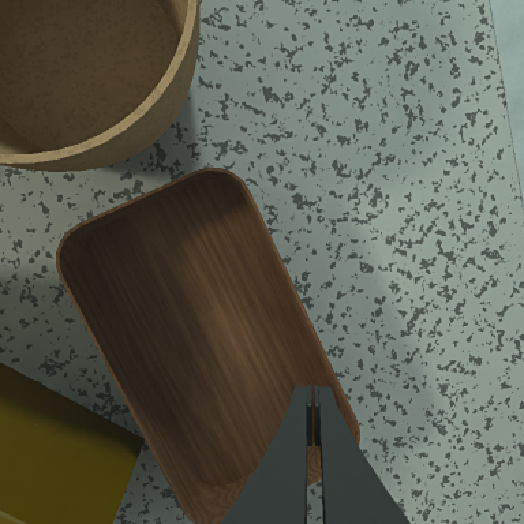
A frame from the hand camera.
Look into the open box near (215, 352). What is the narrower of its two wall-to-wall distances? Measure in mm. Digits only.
91
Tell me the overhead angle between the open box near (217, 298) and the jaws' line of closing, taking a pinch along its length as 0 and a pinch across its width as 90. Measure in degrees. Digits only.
66
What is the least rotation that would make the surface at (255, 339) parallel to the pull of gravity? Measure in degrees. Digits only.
90
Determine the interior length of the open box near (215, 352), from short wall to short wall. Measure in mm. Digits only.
157
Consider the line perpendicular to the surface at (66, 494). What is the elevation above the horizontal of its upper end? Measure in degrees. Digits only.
0
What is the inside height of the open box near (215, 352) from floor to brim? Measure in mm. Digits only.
39
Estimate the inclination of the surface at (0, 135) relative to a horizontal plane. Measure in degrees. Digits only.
80
